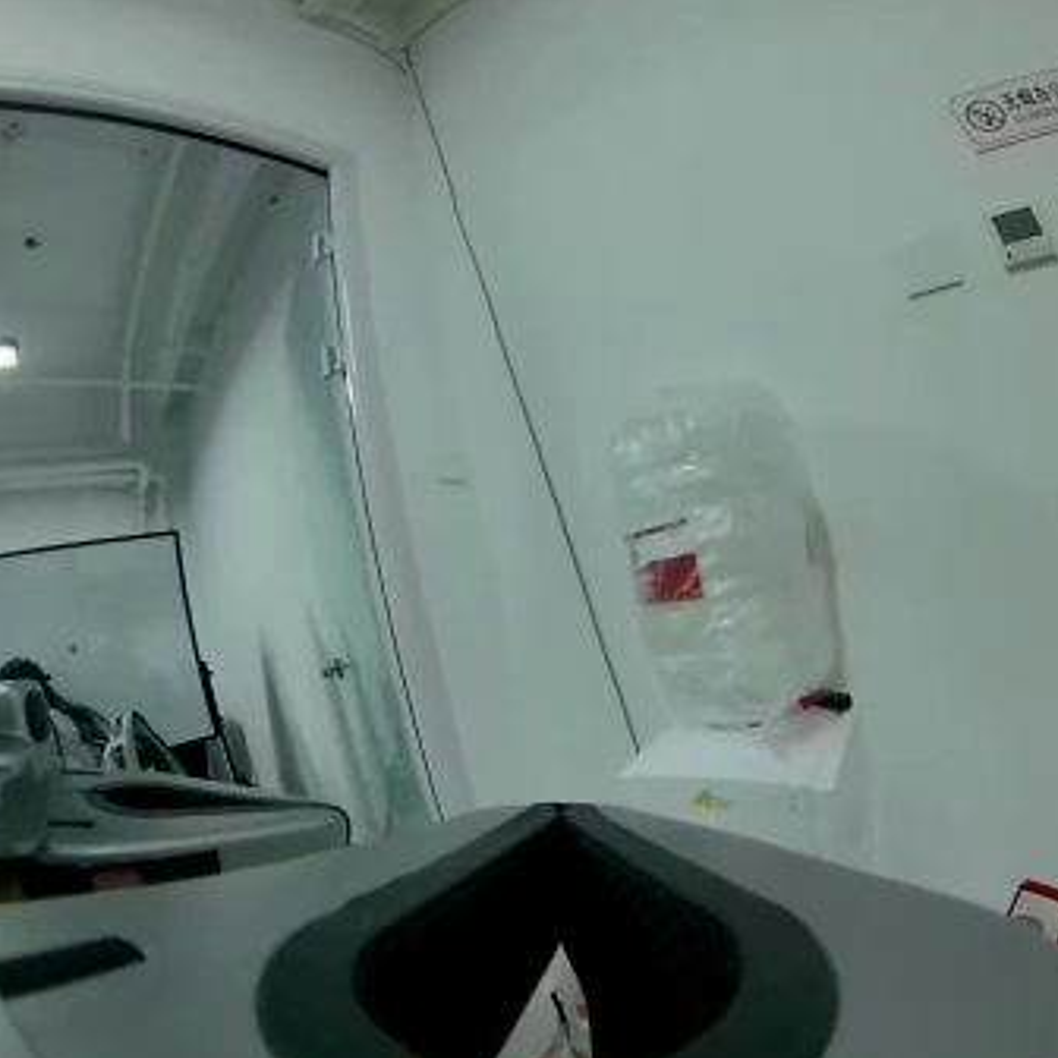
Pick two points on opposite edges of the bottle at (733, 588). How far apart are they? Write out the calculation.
Physical size ≈ 42.3 cm
Opposite edges: (698, 391), (758, 722)
Size in pixels = √((758 - 698)² + (722 - 391)²) = 336 px
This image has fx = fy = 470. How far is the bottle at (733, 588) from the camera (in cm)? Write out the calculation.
Distance from the camera = focal length × physical size / size in pixels = 470 × 42.3 / 336 = 59.2 cm
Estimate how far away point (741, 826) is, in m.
0.526
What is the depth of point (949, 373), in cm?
55.3
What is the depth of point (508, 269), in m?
0.992
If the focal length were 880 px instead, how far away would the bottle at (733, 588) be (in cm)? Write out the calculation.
Distance from the camera = focal length × physical size / size in pixels = 880 × 42.3 / 336 = 110.8 cm
